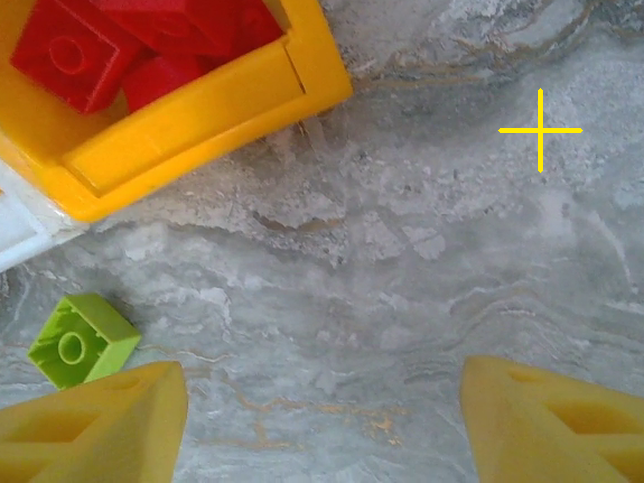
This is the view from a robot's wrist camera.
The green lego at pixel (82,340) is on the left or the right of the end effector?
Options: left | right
left
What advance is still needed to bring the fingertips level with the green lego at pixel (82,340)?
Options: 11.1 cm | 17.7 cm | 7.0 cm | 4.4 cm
7.0 cm
